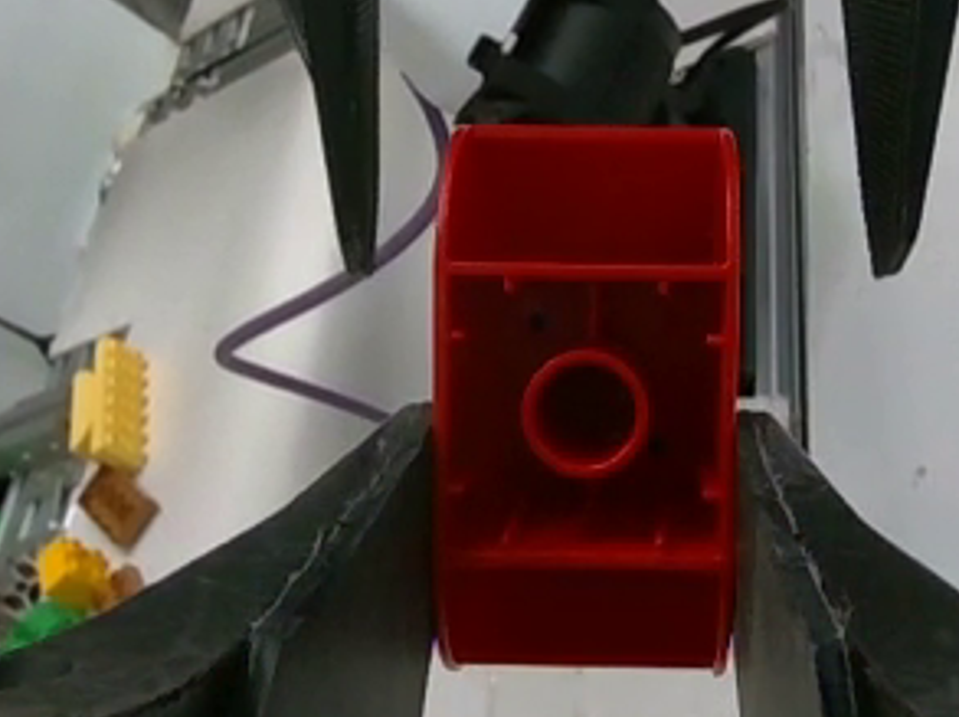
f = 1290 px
the red lego near (590,240) depth estimate	0.142 metres
width across the red lego near (590,240)	0.031 metres
